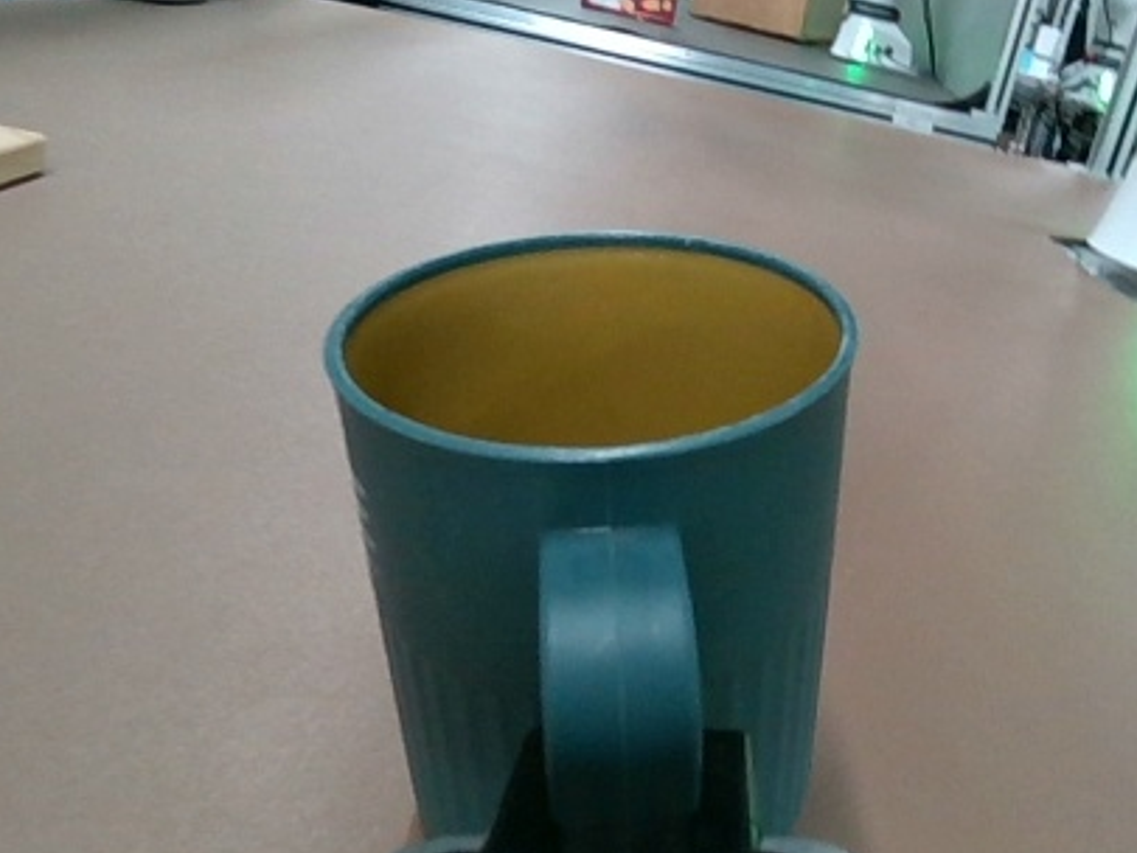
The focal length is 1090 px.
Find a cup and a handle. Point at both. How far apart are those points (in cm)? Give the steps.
Cup: pixel (596, 419), depth ≈ 19.7 cm
Handle: pixel (616, 610), depth ≈ 11.7 cm
Gap in the image plane ≈ 2.0 cm
Depth gap = 19.7 - 11.7 = 8.0 cm
Distance = √(gap in the image plane² + depth gap²) = √(2.0² + 8.0²) = 8.2 cm
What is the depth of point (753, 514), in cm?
13.9
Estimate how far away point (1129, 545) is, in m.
0.378
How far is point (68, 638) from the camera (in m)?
0.223
